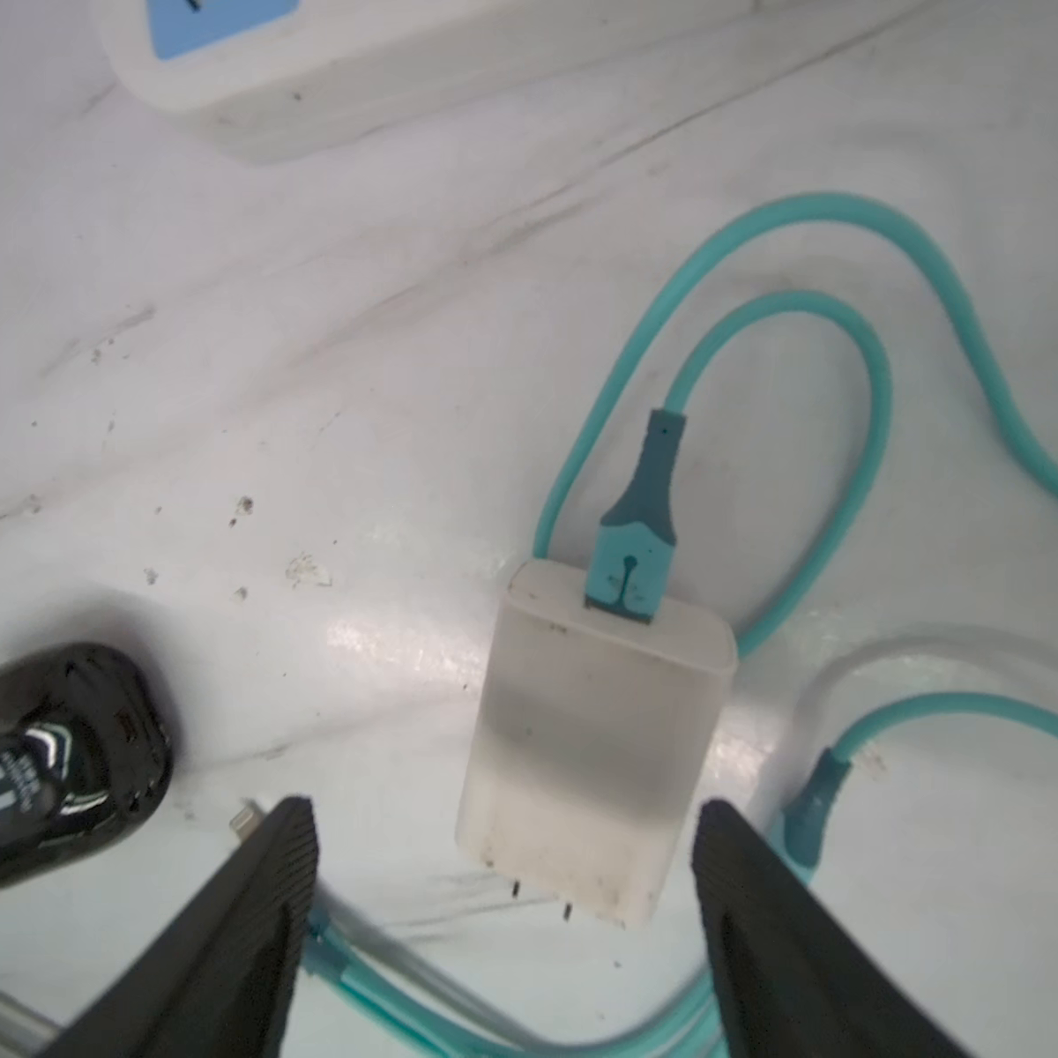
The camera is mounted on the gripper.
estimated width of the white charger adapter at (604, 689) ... 4.0 centimetres
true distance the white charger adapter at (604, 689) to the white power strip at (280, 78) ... 12.4 centimetres
